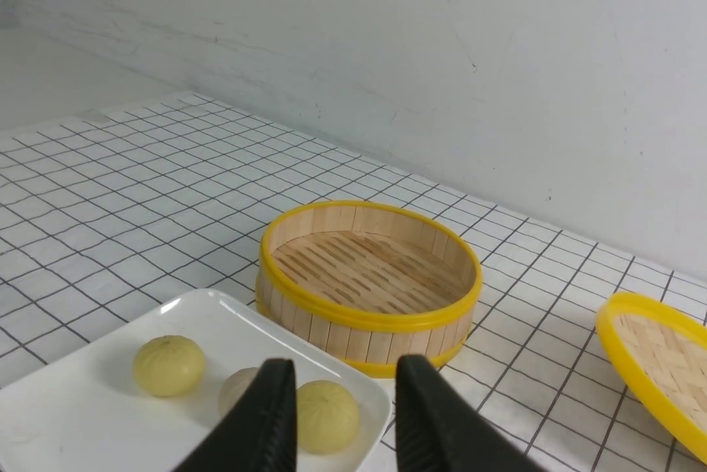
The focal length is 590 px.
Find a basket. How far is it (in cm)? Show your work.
Location: (371, 280)
Endpoints: (266, 230), (468, 332)
Span in the image = √((468 - 266)² + (332 - 230)²) = 226 px
Real span ≈ 22.3 cm
Distance from the camera = focal length · real span / span in the image = 590 · 22.3 / 226 = 58.2 cm
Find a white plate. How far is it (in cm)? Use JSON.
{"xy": [71, 420], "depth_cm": 44.7}
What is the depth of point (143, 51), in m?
1.267
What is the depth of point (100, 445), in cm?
43.1
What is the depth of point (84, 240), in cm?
68.4
